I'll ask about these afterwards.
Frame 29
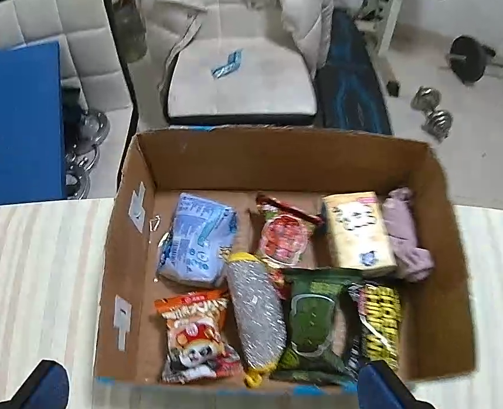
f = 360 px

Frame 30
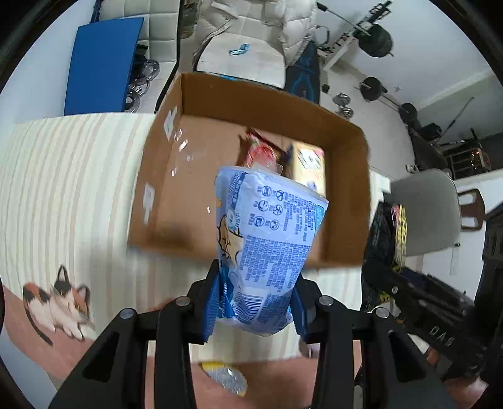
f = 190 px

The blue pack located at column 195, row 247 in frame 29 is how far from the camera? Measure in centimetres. 36.3 cm
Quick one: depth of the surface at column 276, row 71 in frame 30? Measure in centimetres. 73.1 cm
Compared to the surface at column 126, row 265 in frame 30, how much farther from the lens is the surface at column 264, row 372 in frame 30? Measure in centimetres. 4.6 cm
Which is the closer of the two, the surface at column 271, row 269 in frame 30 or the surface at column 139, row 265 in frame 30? The surface at column 271, row 269 in frame 30
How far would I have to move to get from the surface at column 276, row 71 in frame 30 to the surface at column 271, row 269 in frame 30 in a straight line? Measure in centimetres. 94.5 cm
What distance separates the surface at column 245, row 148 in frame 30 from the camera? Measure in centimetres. 33.3 cm
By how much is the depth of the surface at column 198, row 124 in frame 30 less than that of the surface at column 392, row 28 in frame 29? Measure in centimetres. 127.7 cm
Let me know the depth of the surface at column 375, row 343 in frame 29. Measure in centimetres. 33.0 cm
